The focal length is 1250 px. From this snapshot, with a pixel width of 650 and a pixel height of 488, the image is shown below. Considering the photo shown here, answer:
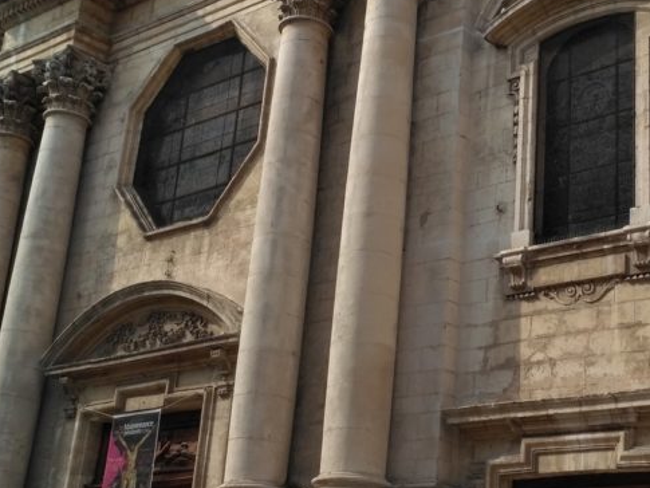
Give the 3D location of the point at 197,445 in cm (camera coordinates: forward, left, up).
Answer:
(1673, 167, -265)

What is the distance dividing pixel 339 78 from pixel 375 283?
12.1 ft

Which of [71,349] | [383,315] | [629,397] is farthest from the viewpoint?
[71,349]

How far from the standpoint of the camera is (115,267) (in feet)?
62.9

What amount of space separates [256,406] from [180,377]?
107 inches

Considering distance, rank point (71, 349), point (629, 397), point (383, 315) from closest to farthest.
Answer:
1. point (629, 397)
2. point (383, 315)
3. point (71, 349)

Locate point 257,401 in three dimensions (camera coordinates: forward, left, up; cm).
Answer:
(1496, 78, -186)

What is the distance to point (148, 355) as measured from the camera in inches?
690

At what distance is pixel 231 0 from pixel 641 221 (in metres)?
8.74

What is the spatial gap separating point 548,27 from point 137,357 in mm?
7288

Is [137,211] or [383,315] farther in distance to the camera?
[137,211]

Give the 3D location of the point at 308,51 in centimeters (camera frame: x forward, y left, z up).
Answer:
(1669, 21, 256)

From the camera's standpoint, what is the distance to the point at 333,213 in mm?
16093

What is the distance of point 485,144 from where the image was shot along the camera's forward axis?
15.1 m

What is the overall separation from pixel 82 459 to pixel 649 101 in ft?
31.8

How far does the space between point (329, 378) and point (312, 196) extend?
2.72 meters

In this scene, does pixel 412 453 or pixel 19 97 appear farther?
pixel 19 97

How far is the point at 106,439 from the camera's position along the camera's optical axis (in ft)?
60.9

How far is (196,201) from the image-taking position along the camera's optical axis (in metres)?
18.8

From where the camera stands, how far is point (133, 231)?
19.1 meters

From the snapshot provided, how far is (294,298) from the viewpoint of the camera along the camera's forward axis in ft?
50.7

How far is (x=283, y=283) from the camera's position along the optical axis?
1543cm
